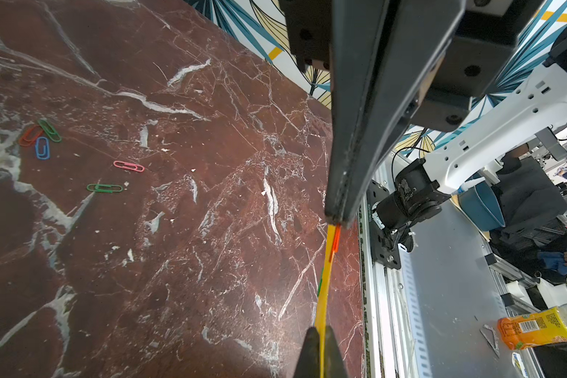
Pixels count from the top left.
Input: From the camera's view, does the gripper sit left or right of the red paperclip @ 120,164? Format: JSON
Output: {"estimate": "right"}
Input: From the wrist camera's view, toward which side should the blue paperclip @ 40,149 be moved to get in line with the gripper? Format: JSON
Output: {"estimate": "right"}
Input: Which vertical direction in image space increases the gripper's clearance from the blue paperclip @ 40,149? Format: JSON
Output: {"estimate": "down"}
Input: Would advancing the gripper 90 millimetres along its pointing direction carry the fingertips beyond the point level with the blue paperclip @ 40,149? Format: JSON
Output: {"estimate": false}
